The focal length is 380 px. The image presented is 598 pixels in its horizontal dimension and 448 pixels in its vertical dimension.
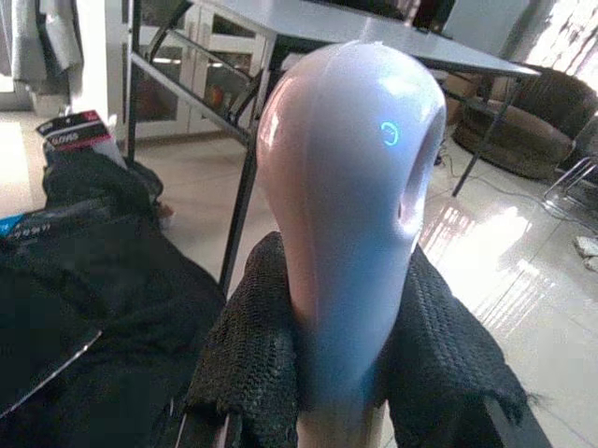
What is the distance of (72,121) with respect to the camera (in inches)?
33.17

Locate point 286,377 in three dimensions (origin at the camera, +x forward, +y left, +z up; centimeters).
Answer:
(5.8, 0.2, -2.4)

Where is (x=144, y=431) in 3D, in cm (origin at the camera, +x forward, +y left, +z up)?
(46.9, 19.6, -25.7)

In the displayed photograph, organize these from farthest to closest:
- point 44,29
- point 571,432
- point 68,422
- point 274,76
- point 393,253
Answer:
point 44,29 → point 571,432 → point 274,76 → point 68,422 → point 393,253

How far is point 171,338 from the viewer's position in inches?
23.47

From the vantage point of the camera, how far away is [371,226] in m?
0.055

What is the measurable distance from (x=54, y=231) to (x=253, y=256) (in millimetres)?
848

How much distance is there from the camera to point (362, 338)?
0.061 meters

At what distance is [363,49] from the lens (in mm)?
61

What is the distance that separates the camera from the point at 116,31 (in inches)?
47.22

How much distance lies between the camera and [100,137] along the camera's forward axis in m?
0.871

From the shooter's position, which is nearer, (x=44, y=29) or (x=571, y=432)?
(x=571, y=432)

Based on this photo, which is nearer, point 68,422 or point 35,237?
point 68,422

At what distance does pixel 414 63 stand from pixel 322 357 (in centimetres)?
5.1

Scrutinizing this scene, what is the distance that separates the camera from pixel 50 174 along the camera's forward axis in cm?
85.1

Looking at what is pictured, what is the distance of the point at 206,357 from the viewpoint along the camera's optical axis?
60 millimetres

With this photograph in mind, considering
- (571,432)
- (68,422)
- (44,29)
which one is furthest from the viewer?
(44,29)

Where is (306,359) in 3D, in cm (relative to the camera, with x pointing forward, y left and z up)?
(6.5, -0.1, -2.3)

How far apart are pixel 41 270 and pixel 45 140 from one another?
459 mm

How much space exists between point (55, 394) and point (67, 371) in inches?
1.13

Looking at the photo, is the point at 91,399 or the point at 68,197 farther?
the point at 68,197

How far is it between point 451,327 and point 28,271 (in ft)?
1.987

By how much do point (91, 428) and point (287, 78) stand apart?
0.518 metres
